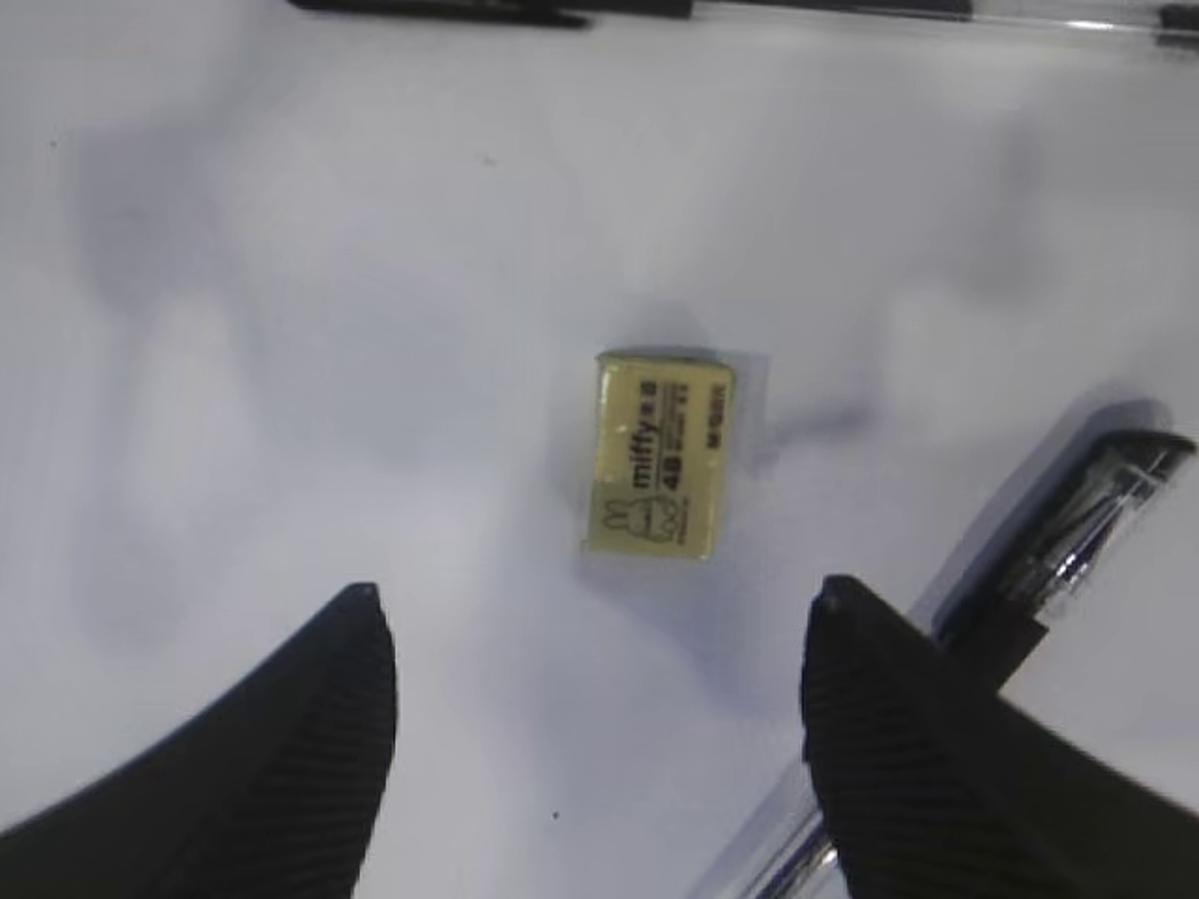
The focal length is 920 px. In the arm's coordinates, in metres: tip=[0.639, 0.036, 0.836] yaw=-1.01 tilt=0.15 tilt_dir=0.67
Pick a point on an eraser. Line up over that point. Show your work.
Eraser: pixel (656, 452)
Going straight down, the gripper lands at: (593, 520)
Error right in the picture ~ 0.010 m
Error up in the picture ~ 0.012 m
Picture right, in the arm's axes = (cos(yaw), sin(yaw)) = (cos(-1.01), sin(-1.01)) = (0.532, -0.847)
Picture up, in the arm's axes = (-sin(yaw), cos(yaw)) = (0.847, 0.532)
Move = error right * picture right + error up * picture up = 0.010 * (0.532, -0.847) + 0.012 * (0.847, 0.532) = (0.015, -0.002) m
Target = tip + move = (0.639, 0.036) + (0.015, -0.002) = (0.654, 0.034) m
Distance to move = sqrt(0.015**2 + (-0.002)**2) = 0.015 m
Lined up to begin with (within 0.02 m)? 0.015 < 0.02, so yes
